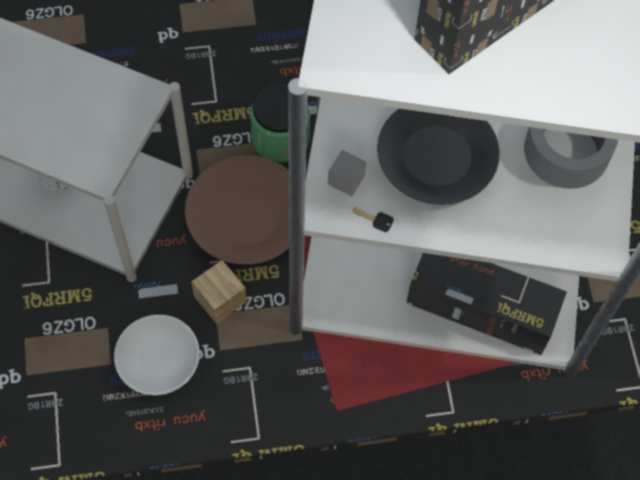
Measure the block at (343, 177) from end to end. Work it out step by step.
Physical span ≈ 4.6 cm
Edge pixels: (338, 189), (355, 157)
Span in the image = √((355 − 338)² + (189 − 157)²) = 36 px
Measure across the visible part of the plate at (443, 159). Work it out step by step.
Physical span ≈ 14.8 cm
Edge pixels: (377, 150), (497, 167)
Span in the image = √((497 − 377)² + (167 − 150)²) = 121 px
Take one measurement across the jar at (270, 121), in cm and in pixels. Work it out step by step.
Physical span ≈ 11.8 cm
Edge pixels: (270, 83), (270, 159)
Span in the image = 159 − 83 = 76 px
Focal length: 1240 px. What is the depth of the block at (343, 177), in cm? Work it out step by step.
Distance from the camera = focal length × physical span / span in the image = 1240 × 4.6 / 36 = 158.4 cm
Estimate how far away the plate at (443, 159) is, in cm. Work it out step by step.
Distance from the camera = focal length × physical span / span in the image = 1240 × 14.8 / 121 = 151.7 cm
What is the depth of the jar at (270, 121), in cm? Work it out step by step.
Distance from the camera = focal length × physical span / span in the image = 1240 × 11.8 / 76 = 192.5 cm
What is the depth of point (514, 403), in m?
1.757
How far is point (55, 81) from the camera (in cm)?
167.3
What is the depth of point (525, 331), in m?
1.723
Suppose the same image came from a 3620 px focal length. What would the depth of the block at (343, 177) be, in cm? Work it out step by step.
Distance from the camera = focal length × physical span / span in the image = 3620 × 4.6 / 36 = 462.6 cm
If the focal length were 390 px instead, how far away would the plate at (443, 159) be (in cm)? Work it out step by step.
Distance from the camera = focal length × physical span / span in the image = 390 × 14.8 / 121 = 47.7 cm
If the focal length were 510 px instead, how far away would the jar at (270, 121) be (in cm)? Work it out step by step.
Distance from the camera = focal length × physical span / span in the image = 510 × 11.8 / 76 = 79.2 cm
